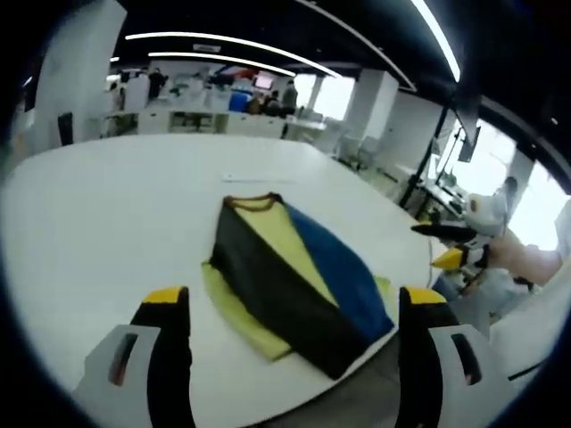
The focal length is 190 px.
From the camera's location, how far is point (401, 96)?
397.5cm

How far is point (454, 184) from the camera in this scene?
2368mm

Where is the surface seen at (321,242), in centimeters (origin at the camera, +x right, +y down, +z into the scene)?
(6.2, 7.4, 40.8)

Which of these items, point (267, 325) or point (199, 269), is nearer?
point (267, 325)

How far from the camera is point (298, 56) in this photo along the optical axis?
13.817ft

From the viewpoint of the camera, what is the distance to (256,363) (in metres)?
0.182

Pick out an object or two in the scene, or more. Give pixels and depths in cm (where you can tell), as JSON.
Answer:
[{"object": "garment", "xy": [294, 272], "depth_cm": 31.8}, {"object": "white table", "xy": [107, 205]}]

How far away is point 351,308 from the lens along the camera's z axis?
28.5 cm

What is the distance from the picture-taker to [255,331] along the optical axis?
21.3 centimetres

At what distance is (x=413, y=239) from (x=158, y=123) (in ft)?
8.316

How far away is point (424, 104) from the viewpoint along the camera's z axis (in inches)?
138.04

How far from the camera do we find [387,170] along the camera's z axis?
4775 mm

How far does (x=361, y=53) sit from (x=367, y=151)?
2477 mm

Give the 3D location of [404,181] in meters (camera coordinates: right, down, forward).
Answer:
(1.492, -0.372, 2.213)

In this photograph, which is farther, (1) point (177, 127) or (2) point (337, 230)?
(1) point (177, 127)

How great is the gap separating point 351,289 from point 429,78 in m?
4.692

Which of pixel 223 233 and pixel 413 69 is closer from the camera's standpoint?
pixel 223 233

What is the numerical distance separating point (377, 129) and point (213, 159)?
446.4cm
